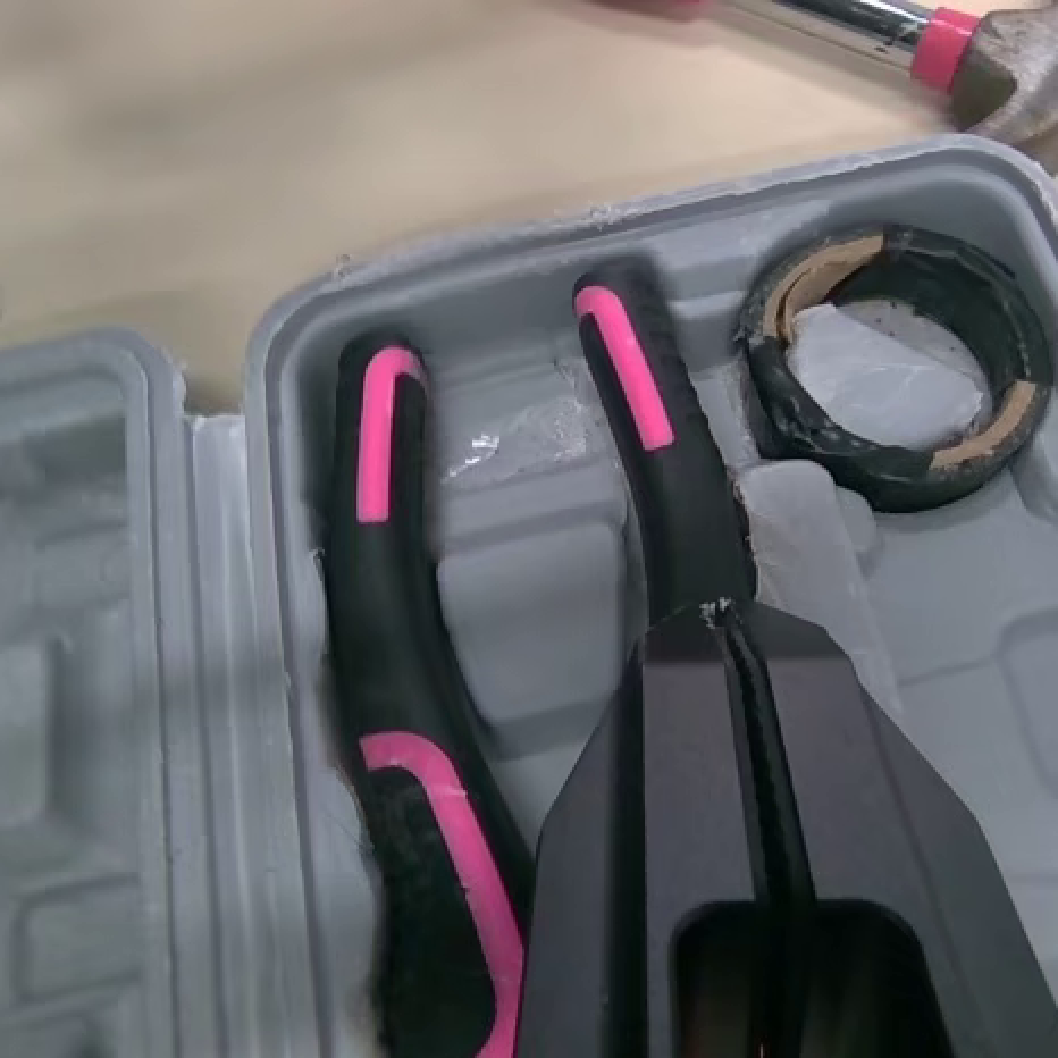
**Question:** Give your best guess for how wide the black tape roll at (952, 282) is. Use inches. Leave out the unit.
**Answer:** 1.7

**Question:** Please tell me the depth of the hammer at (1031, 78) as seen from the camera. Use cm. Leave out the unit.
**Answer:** 14.7

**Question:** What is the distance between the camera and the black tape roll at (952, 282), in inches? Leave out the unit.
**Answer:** 5.3

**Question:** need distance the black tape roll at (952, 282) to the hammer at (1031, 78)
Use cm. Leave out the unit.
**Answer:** 4.3

